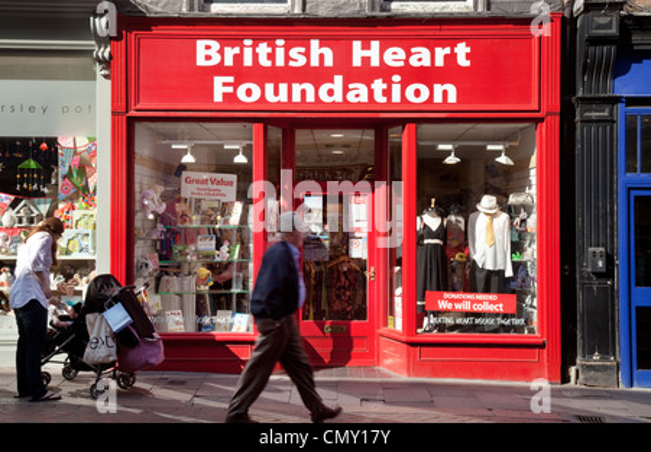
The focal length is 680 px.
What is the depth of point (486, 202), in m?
8.625
